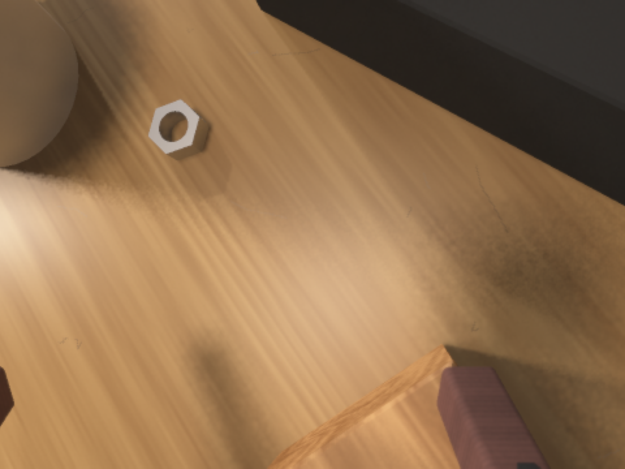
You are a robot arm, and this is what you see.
Question: Checking: how far is the nut @ x=168, y=123 from my camera right now?
A. 33.8 cm
B. 139.3 cm
C. 68.6 cm
D. 16.6 cm
Answer: D.

Question: Report the depth value at the point at x=212, y=170.
A. 16.6 cm
B. 23.8 cm
Answer: A.

Question: the depth at the point at x=285, y=292?
A. 31.8 cm
B. 15.6 cm
C. 22.3 cm
Answer: B.

Question: Which has the larger distance to the camera, the point at x=504, y=368 or the point at x=11, y=151?
A. the point at x=11, y=151
B. the point at x=504, y=368
Answer: A.

Question: The point at x=111, y=207: more than 8 cm from the lens or not?
A. No
B. Yes
Answer: B.

